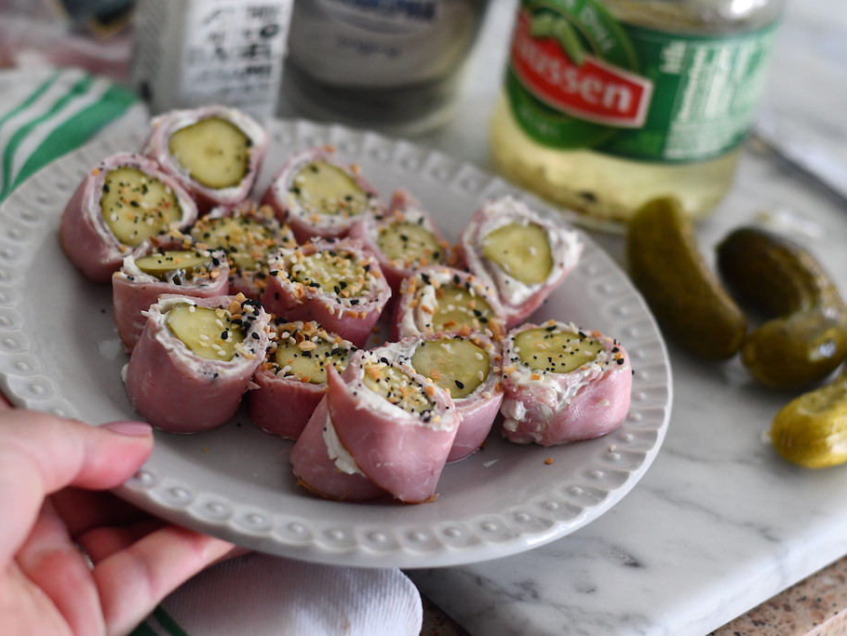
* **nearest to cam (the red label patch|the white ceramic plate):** the white ceramic plate
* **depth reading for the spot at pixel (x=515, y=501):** 430mm
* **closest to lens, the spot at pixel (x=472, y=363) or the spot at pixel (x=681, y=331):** the spot at pixel (x=472, y=363)
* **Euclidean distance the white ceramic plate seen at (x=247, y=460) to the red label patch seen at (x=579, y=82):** 217mm
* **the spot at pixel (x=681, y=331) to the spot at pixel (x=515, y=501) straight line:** 130mm
